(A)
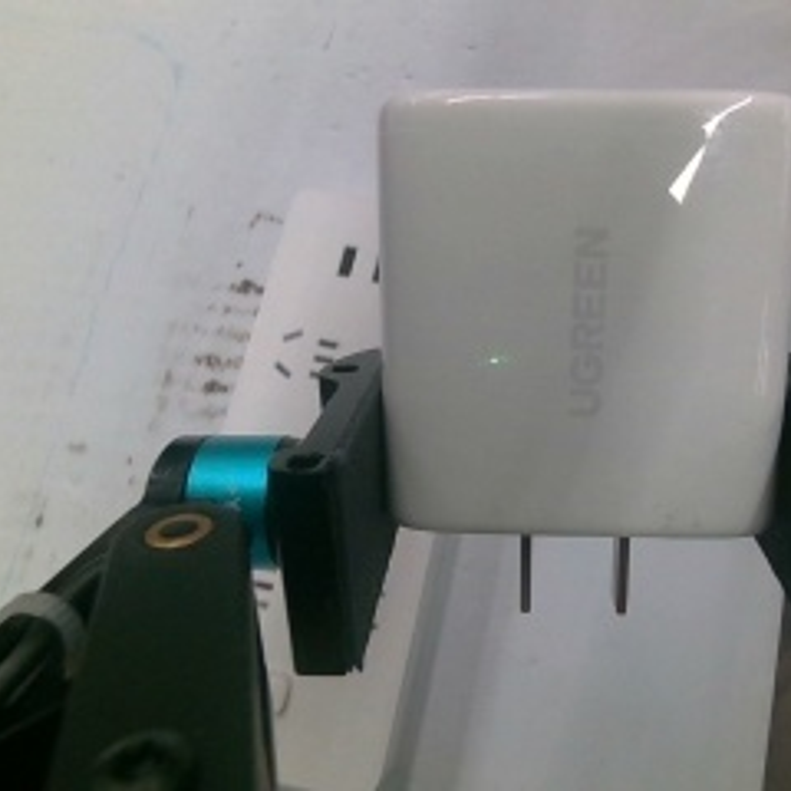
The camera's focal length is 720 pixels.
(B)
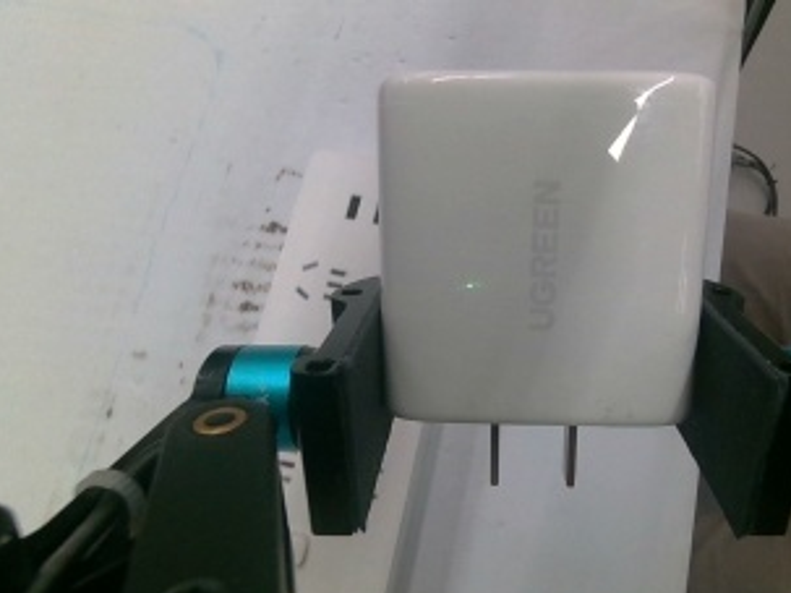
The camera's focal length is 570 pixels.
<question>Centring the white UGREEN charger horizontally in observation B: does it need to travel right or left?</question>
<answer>left</answer>
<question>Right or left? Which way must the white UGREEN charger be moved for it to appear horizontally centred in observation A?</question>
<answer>left</answer>
